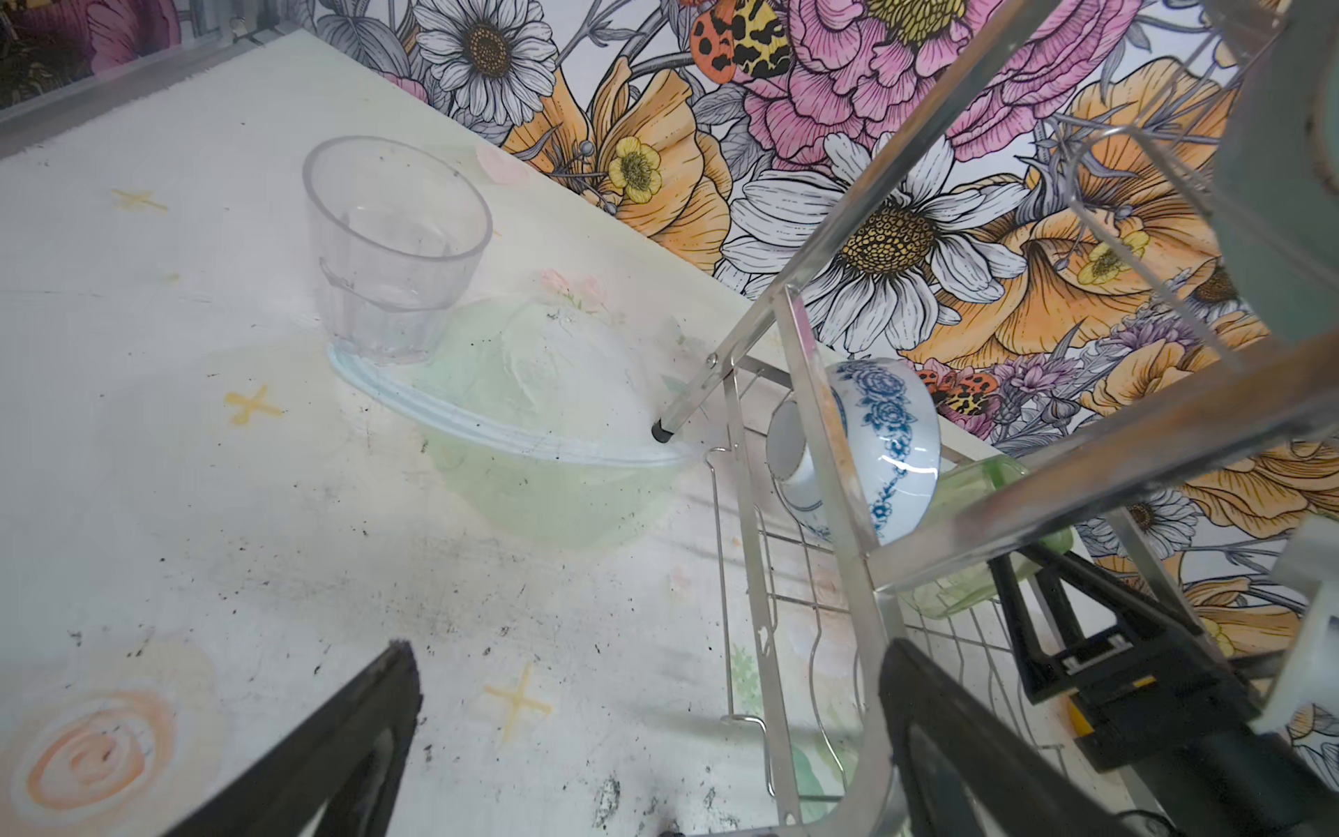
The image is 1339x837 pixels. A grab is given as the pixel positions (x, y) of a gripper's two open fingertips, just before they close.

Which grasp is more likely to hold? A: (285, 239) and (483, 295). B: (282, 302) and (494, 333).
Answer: A

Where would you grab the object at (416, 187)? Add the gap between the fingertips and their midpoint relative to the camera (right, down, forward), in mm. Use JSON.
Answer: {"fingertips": [[287, 239], [485, 287]], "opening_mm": 90, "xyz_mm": [-133, -66, 244]}

